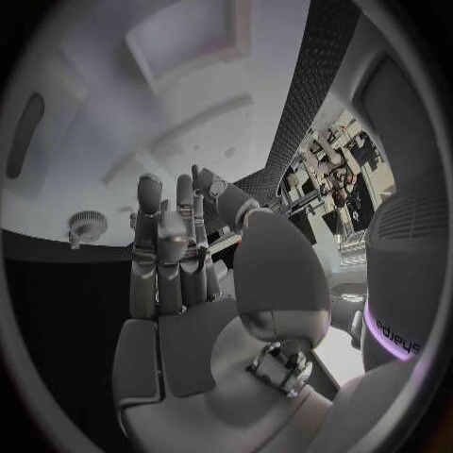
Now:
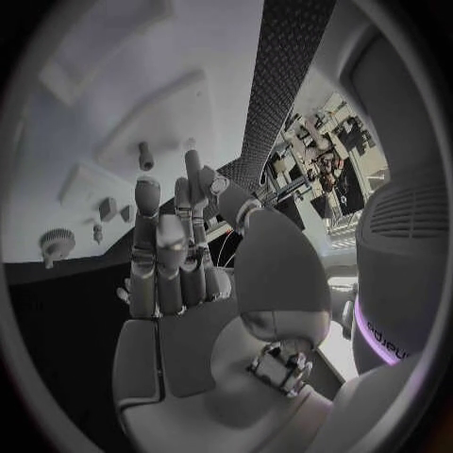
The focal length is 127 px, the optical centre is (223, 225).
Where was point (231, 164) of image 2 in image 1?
[255, 174]
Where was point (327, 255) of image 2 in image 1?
[337, 271]
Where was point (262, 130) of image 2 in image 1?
[285, 146]
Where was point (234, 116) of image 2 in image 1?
[266, 134]
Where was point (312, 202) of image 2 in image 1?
[324, 217]
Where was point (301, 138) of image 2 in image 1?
[314, 152]
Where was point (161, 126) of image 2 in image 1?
[212, 135]
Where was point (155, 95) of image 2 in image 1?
[214, 109]
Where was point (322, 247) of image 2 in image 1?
[332, 264]
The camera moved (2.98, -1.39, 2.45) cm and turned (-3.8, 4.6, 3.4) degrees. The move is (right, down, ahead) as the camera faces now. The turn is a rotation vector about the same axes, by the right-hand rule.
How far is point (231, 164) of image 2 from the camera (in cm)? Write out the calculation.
Same point in image 1: (255, 174)
Lens distortion: too large to triangulate
Estimated depth ≈ 25.5 cm
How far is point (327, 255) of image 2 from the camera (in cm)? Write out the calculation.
Same point in image 1: (337, 271)
Lens distortion: too large to triangulate
Estimated depth ≈ 302.2 cm
